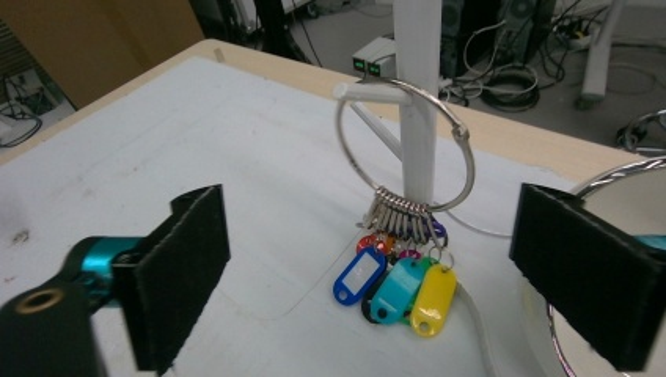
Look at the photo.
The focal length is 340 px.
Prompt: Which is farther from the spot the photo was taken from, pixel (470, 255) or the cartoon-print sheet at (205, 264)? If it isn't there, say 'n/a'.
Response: n/a

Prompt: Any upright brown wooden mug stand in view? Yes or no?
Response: no

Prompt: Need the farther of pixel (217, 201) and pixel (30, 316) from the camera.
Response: pixel (217, 201)

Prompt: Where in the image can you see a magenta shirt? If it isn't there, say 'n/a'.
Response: n/a

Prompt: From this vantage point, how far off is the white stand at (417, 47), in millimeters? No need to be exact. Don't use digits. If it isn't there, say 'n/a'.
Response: one hundred forty-nine millimetres

